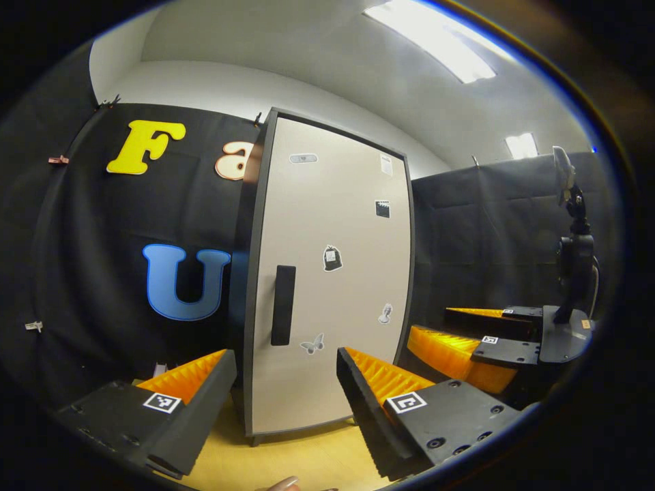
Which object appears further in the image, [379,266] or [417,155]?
[417,155]

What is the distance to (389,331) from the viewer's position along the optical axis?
446 mm

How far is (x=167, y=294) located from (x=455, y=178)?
5.577 ft

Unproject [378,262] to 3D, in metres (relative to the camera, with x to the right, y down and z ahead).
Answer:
(0.106, 0.038, 0.441)

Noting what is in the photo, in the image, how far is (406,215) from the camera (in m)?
0.499

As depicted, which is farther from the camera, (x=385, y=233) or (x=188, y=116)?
(x=188, y=116)

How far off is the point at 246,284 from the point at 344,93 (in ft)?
7.569

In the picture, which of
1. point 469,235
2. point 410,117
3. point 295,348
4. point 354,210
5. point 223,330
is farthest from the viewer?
point 410,117

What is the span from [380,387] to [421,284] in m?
1.367

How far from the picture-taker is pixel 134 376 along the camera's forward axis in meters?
0.411

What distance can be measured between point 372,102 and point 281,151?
7.165 feet

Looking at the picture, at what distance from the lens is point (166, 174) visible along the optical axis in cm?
61.6

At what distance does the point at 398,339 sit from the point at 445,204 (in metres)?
1.158

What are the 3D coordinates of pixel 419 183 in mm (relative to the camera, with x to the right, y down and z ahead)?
(675, -492, 1417)

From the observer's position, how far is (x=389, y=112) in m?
1.955

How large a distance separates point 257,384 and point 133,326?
56.2cm

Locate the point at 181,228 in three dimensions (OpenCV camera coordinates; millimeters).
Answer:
(-507, -73, 637)

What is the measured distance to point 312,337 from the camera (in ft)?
1.166

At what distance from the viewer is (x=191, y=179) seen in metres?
0.677

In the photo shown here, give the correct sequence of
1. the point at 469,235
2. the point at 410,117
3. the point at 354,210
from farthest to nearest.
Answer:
the point at 410,117
the point at 469,235
the point at 354,210

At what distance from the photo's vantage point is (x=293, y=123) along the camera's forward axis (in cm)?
39.3

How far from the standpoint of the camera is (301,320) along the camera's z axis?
350mm

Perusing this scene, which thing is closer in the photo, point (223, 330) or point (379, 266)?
point (379, 266)
